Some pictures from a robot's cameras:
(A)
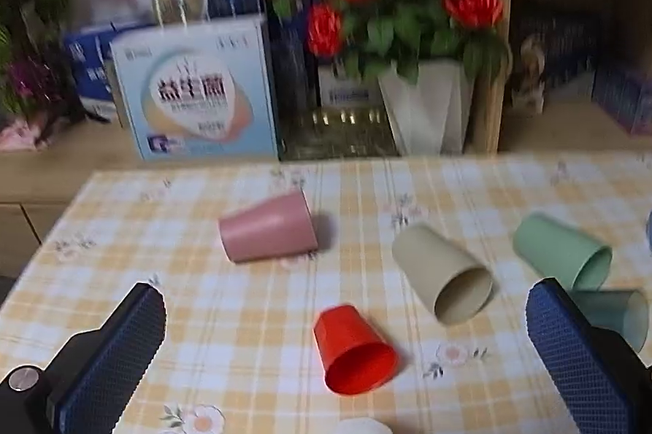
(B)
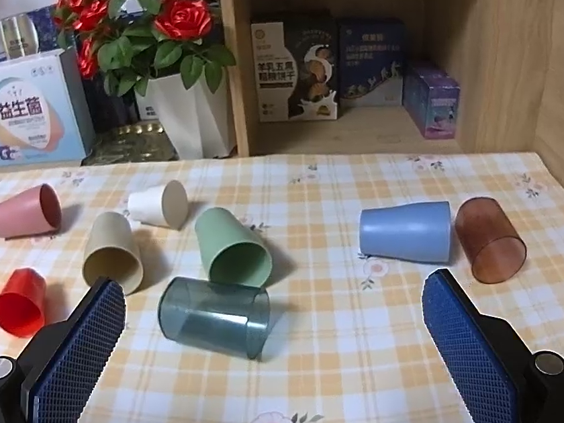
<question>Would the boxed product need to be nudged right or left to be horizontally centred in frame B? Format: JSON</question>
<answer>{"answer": "left"}</answer>
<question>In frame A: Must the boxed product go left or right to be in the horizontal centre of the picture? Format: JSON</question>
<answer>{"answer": "right"}</answer>
